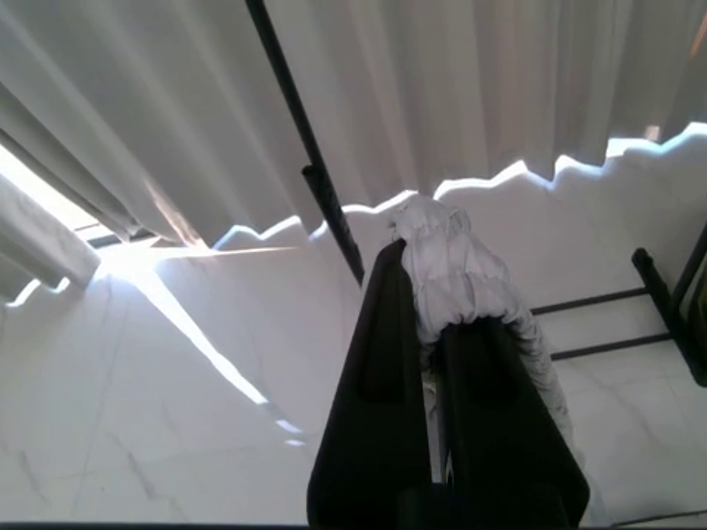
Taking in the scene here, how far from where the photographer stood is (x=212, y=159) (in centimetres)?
151.7

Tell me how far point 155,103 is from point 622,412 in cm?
147.0

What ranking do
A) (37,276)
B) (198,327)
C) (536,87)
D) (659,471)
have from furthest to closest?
(37,276) → (198,327) → (536,87) → (659,471)

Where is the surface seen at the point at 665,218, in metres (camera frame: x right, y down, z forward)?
(0.936, -0.139, 1.374)

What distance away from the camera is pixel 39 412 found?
155.9cm

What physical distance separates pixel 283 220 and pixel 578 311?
1025mm

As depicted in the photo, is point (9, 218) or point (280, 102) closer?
point (280, 102)

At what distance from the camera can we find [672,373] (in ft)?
3.674

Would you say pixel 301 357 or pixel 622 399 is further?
pixel 301 357

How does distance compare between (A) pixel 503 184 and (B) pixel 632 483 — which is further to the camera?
(A) pixel 503 184

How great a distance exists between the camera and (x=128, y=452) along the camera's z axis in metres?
1.387

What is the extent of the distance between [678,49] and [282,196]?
49.45 inches

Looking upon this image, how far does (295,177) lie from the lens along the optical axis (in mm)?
1564

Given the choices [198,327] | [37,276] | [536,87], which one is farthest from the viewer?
[37,276]

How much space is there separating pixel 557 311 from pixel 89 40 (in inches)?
55.49

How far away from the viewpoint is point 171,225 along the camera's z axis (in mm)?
1756

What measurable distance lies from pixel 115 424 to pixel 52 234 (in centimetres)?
72.8

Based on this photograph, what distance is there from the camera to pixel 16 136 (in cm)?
143.3

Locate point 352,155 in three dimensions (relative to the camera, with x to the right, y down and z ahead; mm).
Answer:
(1, -350, 1527)

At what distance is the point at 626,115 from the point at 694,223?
390 mm

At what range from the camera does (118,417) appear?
1.469m

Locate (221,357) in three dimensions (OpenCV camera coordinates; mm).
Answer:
(-408, 289, 1503)

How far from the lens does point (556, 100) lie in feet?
4.420
